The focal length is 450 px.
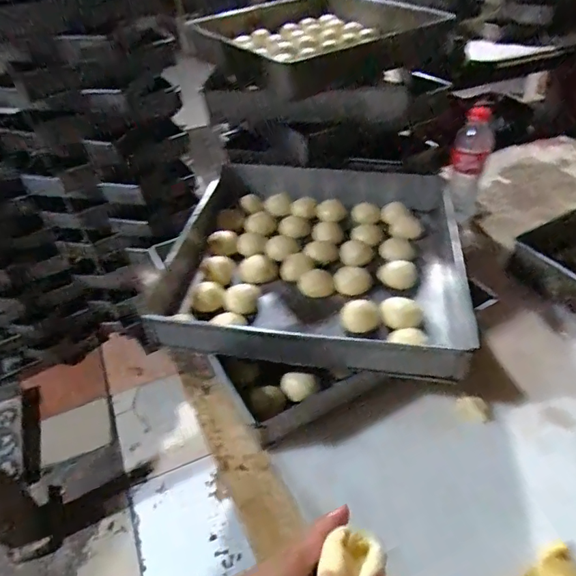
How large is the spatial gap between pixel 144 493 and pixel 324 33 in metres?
1.471

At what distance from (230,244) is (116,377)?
135.8 centimetres

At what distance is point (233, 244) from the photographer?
2.464 ft

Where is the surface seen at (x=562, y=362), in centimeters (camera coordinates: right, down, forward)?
(41.7, 11.3, 68.3)

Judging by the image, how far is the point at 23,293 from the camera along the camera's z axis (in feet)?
5.611

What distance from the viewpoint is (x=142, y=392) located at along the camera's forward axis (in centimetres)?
183.8

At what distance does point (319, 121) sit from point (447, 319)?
514 millimetres

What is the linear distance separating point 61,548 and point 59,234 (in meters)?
1.003

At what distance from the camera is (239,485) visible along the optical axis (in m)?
0.562

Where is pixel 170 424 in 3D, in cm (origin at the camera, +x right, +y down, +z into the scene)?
(-43.9, 51.1, 169.0)

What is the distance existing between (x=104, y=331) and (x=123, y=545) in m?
0.829

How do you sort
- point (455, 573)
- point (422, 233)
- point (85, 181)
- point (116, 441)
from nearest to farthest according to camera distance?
point (455, 573) → point (422, 233) → point (85, 181) → point (116, 441)

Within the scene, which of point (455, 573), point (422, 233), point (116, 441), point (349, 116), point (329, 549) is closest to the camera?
point (329, 549)

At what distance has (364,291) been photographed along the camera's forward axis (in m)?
0.703

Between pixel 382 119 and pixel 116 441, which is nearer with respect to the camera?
pixel 382 119

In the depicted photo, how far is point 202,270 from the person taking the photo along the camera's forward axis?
0.730m

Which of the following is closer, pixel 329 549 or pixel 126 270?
pixel 329 549

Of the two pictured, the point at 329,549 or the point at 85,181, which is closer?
the point at 329,549

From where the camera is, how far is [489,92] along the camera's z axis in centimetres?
245.2

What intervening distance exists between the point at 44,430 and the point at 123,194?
36.14 inches

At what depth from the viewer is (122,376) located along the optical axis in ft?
6.150

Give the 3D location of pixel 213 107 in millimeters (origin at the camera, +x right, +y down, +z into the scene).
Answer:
(-150, -361, 901)

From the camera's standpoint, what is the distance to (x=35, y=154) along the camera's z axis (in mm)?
1319
